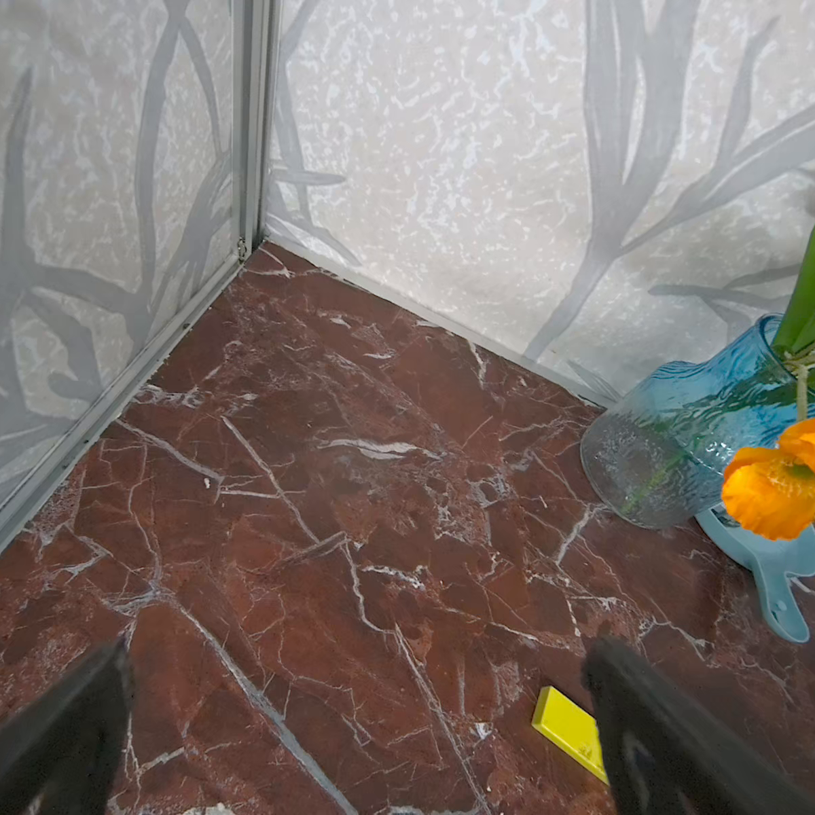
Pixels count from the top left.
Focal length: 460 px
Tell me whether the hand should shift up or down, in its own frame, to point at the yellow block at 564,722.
down
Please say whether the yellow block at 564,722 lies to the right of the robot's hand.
yes
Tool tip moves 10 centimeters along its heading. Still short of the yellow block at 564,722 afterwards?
yes
